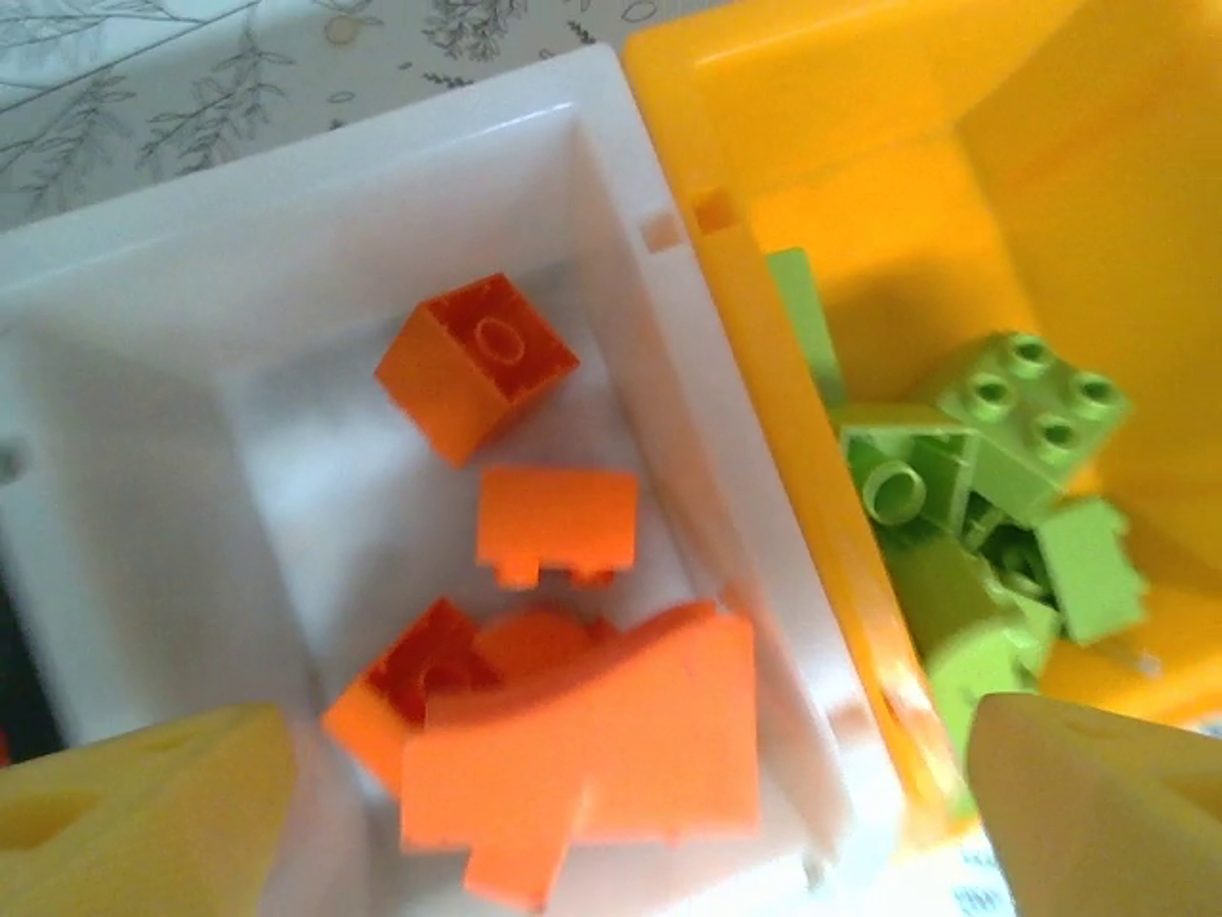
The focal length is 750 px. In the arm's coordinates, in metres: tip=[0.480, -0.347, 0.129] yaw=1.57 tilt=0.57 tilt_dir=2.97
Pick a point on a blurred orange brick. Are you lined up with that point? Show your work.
Blurred orange brick: at (592, 755)
Spot straight below the gripper: (607, 675)
Gap right in the picture ≈ -0.003 m
Gap up in the picture ≈ -0.014 m
Picture right, in the arm's axes = (cos(yaw), sin(yaw)) = (cos(1.57), sin(1.57)) = (0.001, 1.000)
Picture up, in the arm's axes = (-sin(yaw), cos(yaw)) = (-1.000, 0.001)
Move = gap right × picture right + gap up × picture up = -0.003 × (0.001, 1.000) + (-0.014) × (-1.000, 0.001) = (0.014, -0.003) m
Goal = tip + move = (0.480, -0.347) + (0.014, -0.003) = (0.494, -0.350) m
Length of the move = √(0.014² + (-0.003)²) = 0.014 m
Lined up (within 0.02 m)? 0.014 < 0.02, so yes
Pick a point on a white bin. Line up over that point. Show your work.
White bin: at (382, 211)
Spot straight below the gripper: (607, 675)
Gap right in the picture ≈ -0.041 m
Gap up in the picture ≈ 0.084 m
Picture right, in the arm's axes = (cos(yaw), sin(yaw)) = (cos(1.57), sin(1.57)) = (0.001, 1.000)
Picture up, in the arm's axes = (-sin(yaw), cos(yaw)) = (-1.000, 0.001)
Move = gap right × picture right + gap up × picture up = -0.041 × (0.001, 1.000) + 0.084 × (-1.000, 0.001) = (-0.084, -0.041) m
Goal = tip + move = (0.480, -0.347) + (-0.084, -0.041) = (0.396, -0.388) m
Length of the move = √((-0.084)² + (-0.041)²) = 0.093 m
Lined up before the move (within 0.02 m)? 0.093 ≥ 0.02, so no
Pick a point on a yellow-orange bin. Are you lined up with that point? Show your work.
Yellow-orange bin: at (1070, 172)
Spot straight below the gripper: (607, 675)
Gap right in the picture ≈ 0.117 m
Gap up in the picture ≈ 0.111 m
Picture right, in the arm's axes = (cos(yaw), sin(yaw)) = (cos(1.57), sin(1.57)) = (0.001, 1.000)
Picture up, in the arm's axes = (-sin(yaw), cos(yaw)) = (-1.000, 0.001)
Move = gap right × picture right + gap up × picture up = 0.117 × (0.001, 1.000) + 0.111 × (-1.000, 0.001) = (-0.111, 0.117) m
Goal = tip + move = (0.480, -0.347) + (-0.111, 0.117) = (0.369, -0.230) m
Length of the move = √((-0.111)² + 0.117²) = 0.161 m
Lined up (within 0.02 m)? 0.161 ≥ 0.02, so no
